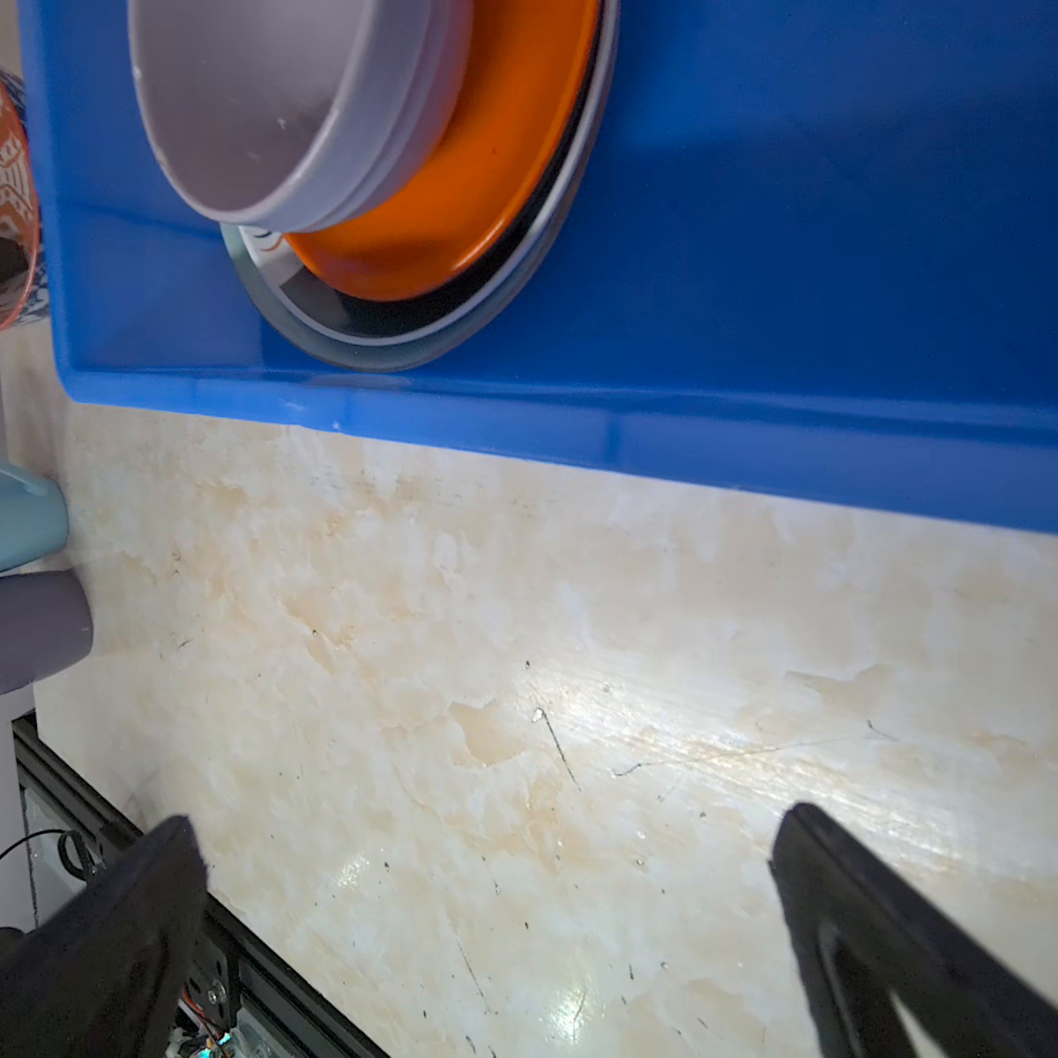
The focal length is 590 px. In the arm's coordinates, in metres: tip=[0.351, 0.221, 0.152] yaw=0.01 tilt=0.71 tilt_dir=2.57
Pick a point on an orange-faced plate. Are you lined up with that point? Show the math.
Orange-faced plate: pixel (470, 182)
Where the gripper would land if lowered straight down: (713, 621)
Error right in the image: about -0.067 m
Error up in the image: about 0.137 m
Image right, in the arm's axes = (cos(yaw), sin(yaw)) = (cos(0.01), sin(0.01)) = (1.000, 0.010)
Image up, in the arm's axes = (-sin(yaw), cos(yaw)) = (-0.010, 1.000)
Move = error right * image right + error up * image up = -0.067 * (1.000, 0.010) + 0.137 * (-0.010, 1.000) = (-0.068, 0.136) m
Target = tip + move = (0.351, 0.221) + (-0.068, 0.136) = (0.283, 0.357) m
Distance to move = sqrt((-0.068)^2 + 0.136^2) = 0.152 m
Lined up (within 0.02 m)? 0.152 >= 0.02, so no
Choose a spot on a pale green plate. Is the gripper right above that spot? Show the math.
Pale green plate: pixel (399, 346)
Where the gripper would land if lowered straight down: (713, 621)
Error right in the image: about -0.108 m
Error up in the image: about 0.093 m
Image right, in the arm's axes = (cos(yaw), sin(yaw)) = (cos(0.01), sin(0.01)) = (1.000, 0.010)
Image up, in the arm's axes = (-sin(yaw), cos(yaw)) = (-0.010, 1.000)
Move = error right * image right + error up * image up = -0.108 * (1.000, 0.010) + 0.093 * (-0.010, 1.000) = (-0.109, 0.092) m
Target = tip + move = (0.351, 0.221) + (-0.109, 0.092) = (0.242, 0.313) m
Distance to move = sqrt((-0.109)^2 + 0.092^2) = 0.143 m
Lined up (within 0.02 m)? 0.143 >= 0.02, so no
